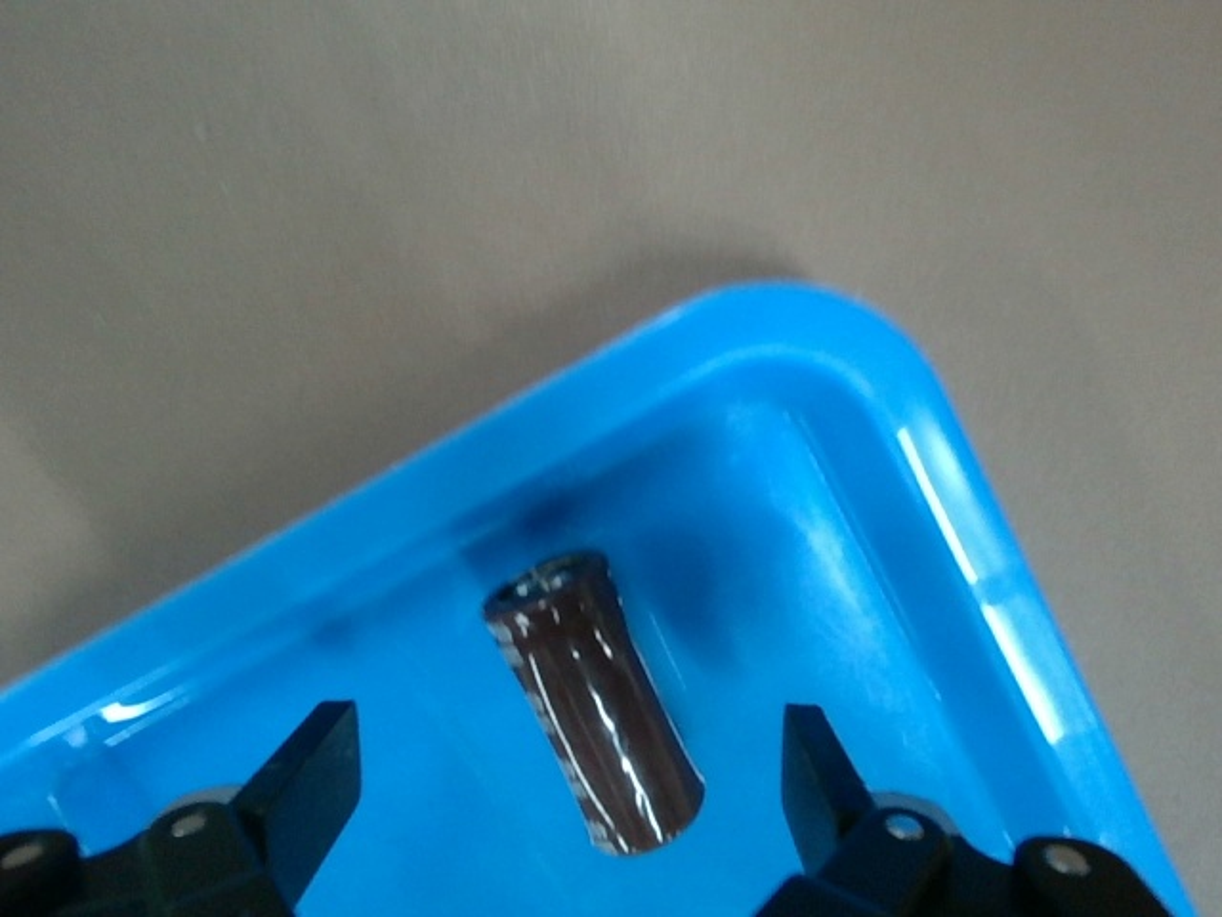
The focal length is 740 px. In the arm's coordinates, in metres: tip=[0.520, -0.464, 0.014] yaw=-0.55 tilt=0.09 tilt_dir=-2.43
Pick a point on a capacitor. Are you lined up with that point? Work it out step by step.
Capacitor: pixel (594, 698)
Where the gripper would land: (570, 746)
Offset right in the picture ≈ 0.007 m
Offset up in the picture ≈ 0.016 m
Picture right, in the arm's axes = (cos(yaw), sin(yaw)) = (cos(-0.55), sin(-0.55)) = (0.853, -0.523)
Picture up, in the arm's axes = (-sin(yaw), cos(yaw)) = (0.523, 0.853)
Move = offset right × picture right + offset up × picture up = 0.007 × (0.853, -0.523) + 0.016 × (0.523, 0.853) = (0.014, 0.010) m
Goal = tip + move = (0.520, -0.464) + (0.014, 0.010) = (0.534, -0.454) m
Length of the move = √(0.014² + 0.010²) = 0.017 m
Lined up (within 0.02 m)? 0.017 < 0.02, so yes
